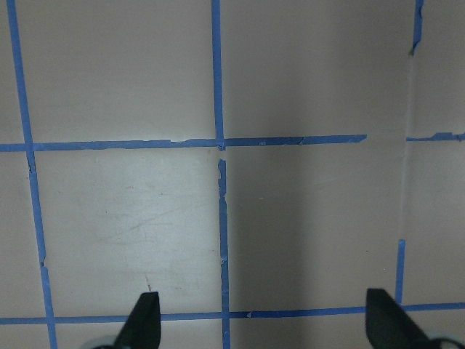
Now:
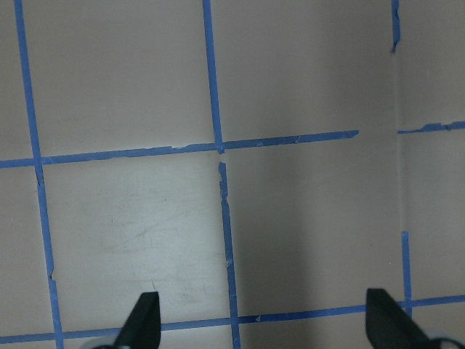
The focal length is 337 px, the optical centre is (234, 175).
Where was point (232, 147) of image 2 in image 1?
[233, 145]
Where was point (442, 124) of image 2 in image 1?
[454, 134]
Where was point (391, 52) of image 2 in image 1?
[410, 54]
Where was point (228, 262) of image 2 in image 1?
[222, 259]
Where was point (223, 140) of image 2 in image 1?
[224, 137]
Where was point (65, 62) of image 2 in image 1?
[59, 42]
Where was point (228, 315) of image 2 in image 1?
[219, 310]
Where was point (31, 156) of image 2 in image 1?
[22, 141]
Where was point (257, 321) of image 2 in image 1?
[248, 316]
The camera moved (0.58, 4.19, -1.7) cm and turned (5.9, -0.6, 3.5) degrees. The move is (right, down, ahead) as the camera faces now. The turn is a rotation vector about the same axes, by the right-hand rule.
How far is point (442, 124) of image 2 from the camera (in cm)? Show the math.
Match in image 1: (454, 134)
Lens distortion: small
With the camera's turn undone = (454, 134) rotated by (-5.9, 0.6, -3.5) degrees = (455, 155)
Parallax in y = 155 - 124 = 31 px
Pixels from centre = 155 - 175 = -20 px
Depth = (focal length · move down - pixels from centre · move ahead) / parallax = (337 · 4.19 - (-20) · (-1.7)) / 31 = (1412.03 - 34) / 31 = 1378.03 / 31 = 44.5 cm
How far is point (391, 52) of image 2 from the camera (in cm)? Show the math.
Match in image 1: (410, 54)
Lens distortion: small
With the camera's turn undone = (410, 54) rotated by (-5.9, 0.6, -3.5) degrees = (402, 81)
Parallax in y = 81 - 52 = 29 px
Pixels from centre = 81 - 175 = -94 px
Depth = (focal length · move down - pixels from centre · move ahead) / parallax = (337 · 4.19 - (-94) · (-1.7)) / 29 = (1412.03 - 159.8) / 29 = 1252.23 / 29 = 43.2 cm
